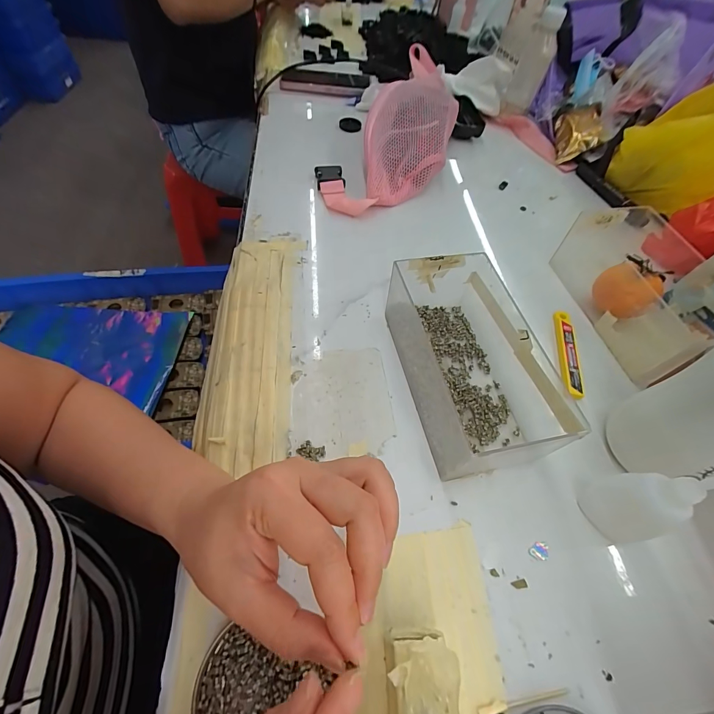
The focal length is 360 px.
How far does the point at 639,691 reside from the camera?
0.720 ft

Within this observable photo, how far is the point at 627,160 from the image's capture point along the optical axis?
49.8 cm

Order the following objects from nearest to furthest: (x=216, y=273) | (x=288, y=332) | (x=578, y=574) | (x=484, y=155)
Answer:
(x=578, y=574)
(x=288, y=332)
(x=484, y=155)
(x=216, y=273)

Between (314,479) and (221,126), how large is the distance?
94.2 centimetres

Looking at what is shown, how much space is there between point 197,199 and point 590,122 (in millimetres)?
1141

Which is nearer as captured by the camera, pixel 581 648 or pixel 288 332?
pixel 581 648

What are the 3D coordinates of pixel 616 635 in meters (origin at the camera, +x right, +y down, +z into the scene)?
(0.171, 0.184, 0.235)

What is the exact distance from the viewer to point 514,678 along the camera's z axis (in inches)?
8.60

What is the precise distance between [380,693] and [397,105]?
0.621 m

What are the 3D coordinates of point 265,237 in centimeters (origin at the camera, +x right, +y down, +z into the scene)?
(-10.7, -14.1, 41.8)

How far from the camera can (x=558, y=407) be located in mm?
263

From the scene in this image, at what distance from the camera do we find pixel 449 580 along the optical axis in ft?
0.798

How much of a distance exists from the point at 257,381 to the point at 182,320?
1.457 ft

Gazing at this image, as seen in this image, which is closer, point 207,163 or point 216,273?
point 216,273

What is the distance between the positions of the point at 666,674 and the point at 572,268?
378mm

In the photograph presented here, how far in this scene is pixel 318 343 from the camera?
0.343 metres

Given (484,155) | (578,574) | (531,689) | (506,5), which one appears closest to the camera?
(531,689)

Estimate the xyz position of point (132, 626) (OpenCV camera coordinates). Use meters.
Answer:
(-0.186, 0.223, 0.294)

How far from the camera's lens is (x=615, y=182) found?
51.2 cm

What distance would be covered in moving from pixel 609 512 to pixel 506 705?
0.451 ft

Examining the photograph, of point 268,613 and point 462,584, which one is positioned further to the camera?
point 462,584

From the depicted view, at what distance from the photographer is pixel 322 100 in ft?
2.120

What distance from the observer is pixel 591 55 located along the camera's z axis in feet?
1.869
